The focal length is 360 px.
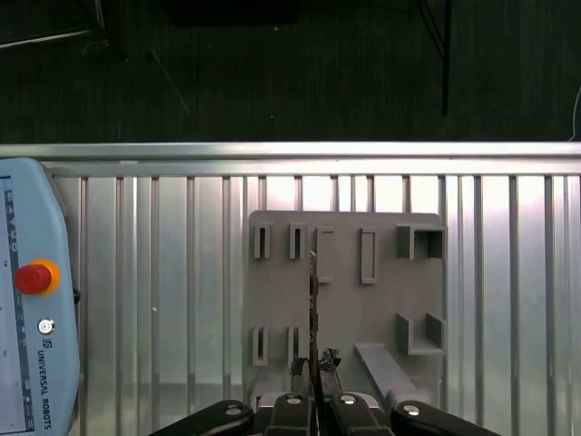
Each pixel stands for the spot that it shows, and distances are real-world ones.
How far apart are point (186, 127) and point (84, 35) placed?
15.67 inches

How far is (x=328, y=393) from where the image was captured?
120 mm

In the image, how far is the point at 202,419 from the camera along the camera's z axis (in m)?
0.099

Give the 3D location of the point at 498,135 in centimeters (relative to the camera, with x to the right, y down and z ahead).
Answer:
(70.4, -29.1, 120.2)

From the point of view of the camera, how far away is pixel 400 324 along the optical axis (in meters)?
0.373

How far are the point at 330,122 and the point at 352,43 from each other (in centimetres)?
28.3

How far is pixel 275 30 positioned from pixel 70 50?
0.709 meters

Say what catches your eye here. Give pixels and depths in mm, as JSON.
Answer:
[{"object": "grey holder tray", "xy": [340, 318], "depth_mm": 387}]

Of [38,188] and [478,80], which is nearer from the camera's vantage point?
[38,188]

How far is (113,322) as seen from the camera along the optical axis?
39.5 cm

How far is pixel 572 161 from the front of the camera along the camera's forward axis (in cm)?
39.6

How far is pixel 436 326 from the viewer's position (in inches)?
14.25

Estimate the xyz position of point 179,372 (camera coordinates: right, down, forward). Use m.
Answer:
(-0.123, 0.167, 0.394)

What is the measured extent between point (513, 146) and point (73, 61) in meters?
1.376

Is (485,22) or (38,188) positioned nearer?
(38,188)

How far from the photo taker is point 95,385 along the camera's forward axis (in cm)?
39.6

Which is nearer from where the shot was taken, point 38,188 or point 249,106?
point 38,188

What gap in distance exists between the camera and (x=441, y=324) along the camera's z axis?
13.84 inches
